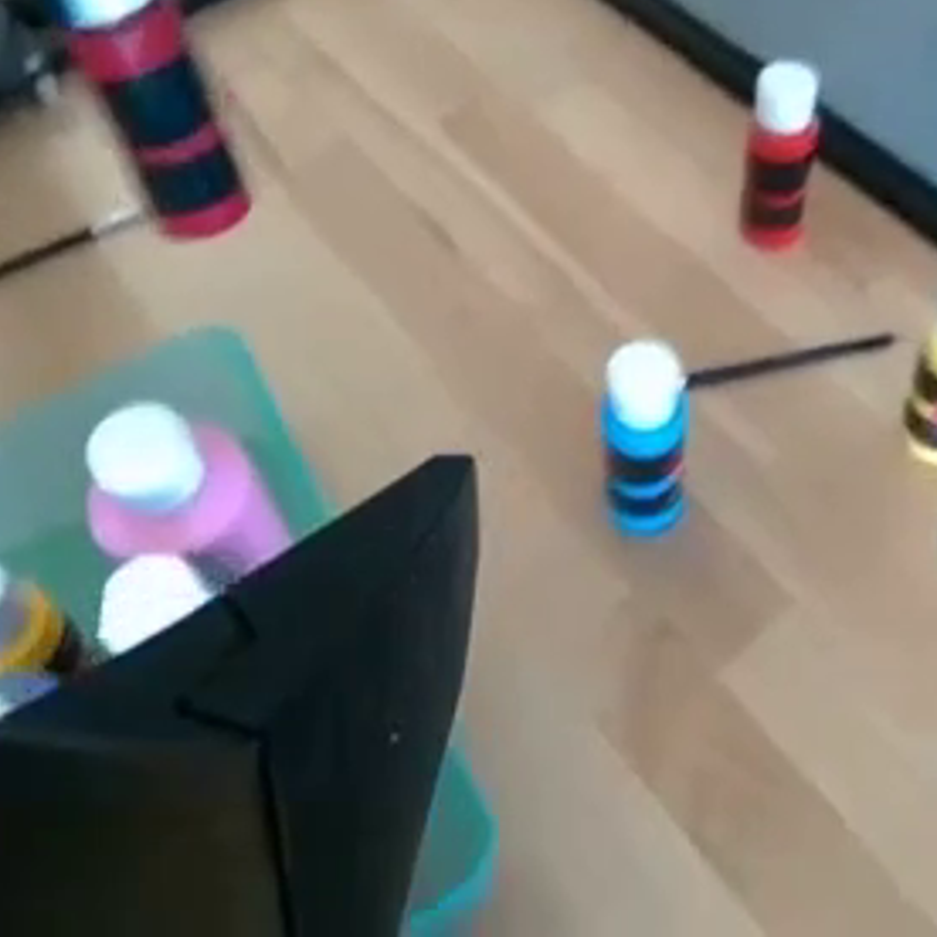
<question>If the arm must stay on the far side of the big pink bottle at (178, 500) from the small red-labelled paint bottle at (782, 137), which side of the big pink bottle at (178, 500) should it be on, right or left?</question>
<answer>left</answer>
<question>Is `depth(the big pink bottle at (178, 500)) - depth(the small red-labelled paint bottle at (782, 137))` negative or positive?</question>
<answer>negative</answer>
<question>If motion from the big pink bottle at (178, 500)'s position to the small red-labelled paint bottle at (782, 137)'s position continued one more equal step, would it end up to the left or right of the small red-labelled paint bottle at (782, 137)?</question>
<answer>right</answer>
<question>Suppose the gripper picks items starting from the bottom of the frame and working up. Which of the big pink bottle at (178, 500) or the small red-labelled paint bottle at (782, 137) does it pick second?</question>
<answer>the small red-labelled paint bottle</answer>
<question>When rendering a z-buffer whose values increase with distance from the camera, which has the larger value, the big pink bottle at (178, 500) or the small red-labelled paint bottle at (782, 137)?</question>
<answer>the small red-labelled paint bottle</answer>
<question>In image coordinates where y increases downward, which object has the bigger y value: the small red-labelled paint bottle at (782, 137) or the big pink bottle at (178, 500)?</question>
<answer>the big pink bottle</answer>
